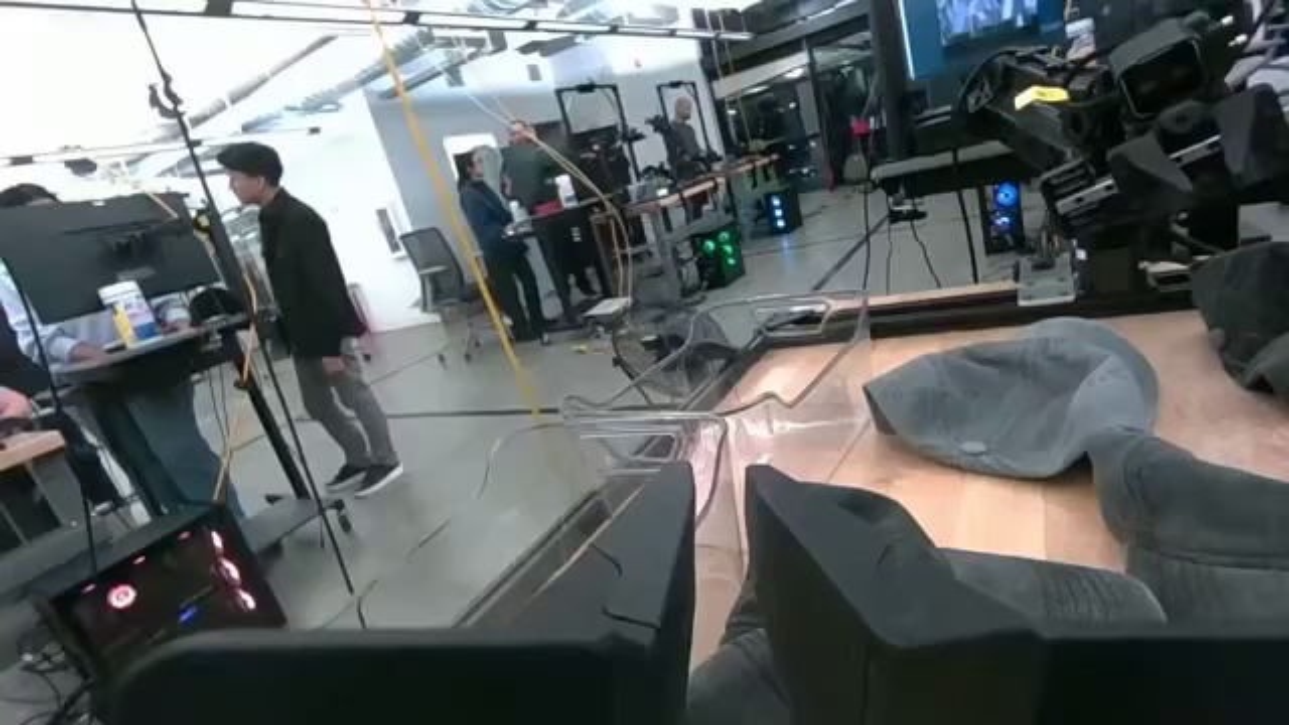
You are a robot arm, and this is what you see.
The hat at <995, 405>, length end to end?
Options: 30.1 cm | 19.0 cm
-> 19.0 cm
Give me the depth of the hat at <995, 405>.
Options: 13.4 cm | 49.3 cm | 25.7 cm | 7.0 cm
-> 49.3 cm
